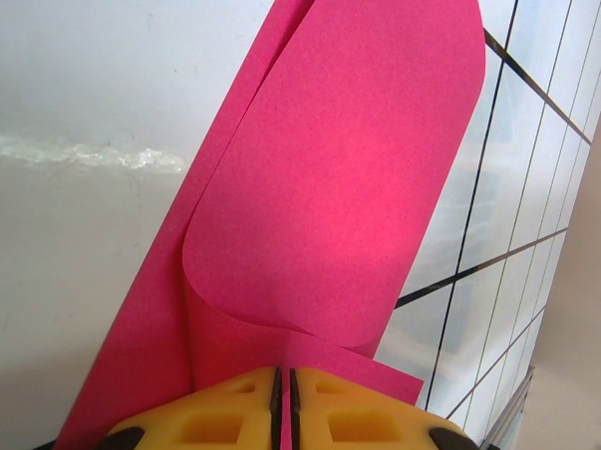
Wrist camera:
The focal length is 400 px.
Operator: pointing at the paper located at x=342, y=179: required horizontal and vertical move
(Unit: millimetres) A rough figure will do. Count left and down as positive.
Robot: -14, -43
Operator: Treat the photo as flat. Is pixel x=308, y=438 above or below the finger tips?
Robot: below
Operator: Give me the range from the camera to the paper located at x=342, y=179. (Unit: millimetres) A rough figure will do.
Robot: 98
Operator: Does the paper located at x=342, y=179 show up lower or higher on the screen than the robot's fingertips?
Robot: higher
